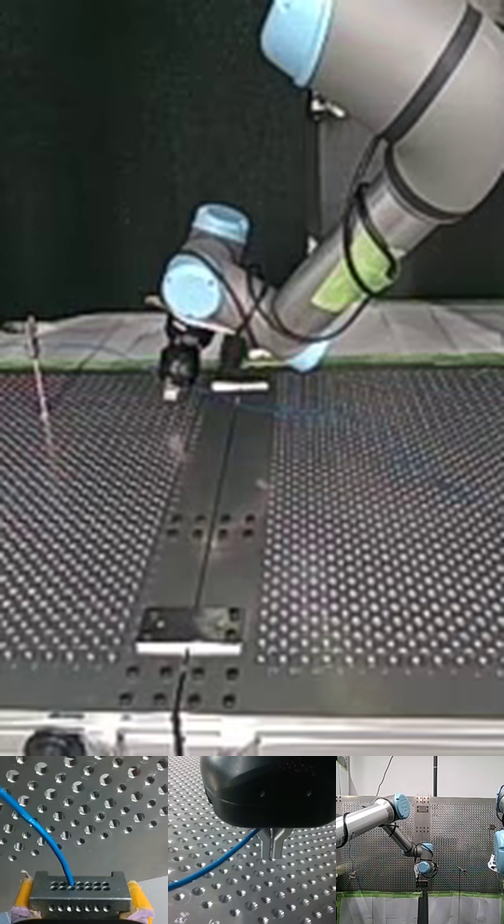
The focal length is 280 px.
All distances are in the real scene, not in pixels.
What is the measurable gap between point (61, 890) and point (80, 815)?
0.357ft

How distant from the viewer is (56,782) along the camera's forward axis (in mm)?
196

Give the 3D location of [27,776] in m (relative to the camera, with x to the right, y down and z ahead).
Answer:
(-0.038, -0.043, 0.191)

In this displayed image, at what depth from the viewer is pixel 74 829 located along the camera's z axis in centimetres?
22.4

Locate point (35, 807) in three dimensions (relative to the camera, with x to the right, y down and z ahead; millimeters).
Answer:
(-36, -24, 207)

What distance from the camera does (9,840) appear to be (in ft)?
0.736

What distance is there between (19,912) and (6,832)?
119 millimetres

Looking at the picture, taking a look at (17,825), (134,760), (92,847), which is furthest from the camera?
(92,847)

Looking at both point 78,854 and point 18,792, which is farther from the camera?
point 78,854

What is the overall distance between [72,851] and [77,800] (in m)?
0.051

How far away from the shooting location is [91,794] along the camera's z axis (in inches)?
8.16

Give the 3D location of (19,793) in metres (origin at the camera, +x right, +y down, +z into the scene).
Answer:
(-0.045, -0.033, 0.198)

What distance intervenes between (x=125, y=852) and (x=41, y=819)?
8.0cm

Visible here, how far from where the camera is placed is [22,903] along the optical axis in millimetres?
113

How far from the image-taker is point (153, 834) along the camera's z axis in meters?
0.237

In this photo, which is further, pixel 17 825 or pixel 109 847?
pixel 109 847

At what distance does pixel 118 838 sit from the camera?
0.235 meters

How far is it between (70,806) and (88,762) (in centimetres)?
3.6

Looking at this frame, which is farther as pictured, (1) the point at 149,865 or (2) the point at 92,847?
(1) the point at 149,865

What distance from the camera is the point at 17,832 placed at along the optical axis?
22.0 cm

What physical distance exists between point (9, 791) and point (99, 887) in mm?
113

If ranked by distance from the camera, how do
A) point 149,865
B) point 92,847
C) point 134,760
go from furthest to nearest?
point 149,865 > point 92,847 > point 134,760

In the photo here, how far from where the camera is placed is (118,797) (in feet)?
0.686
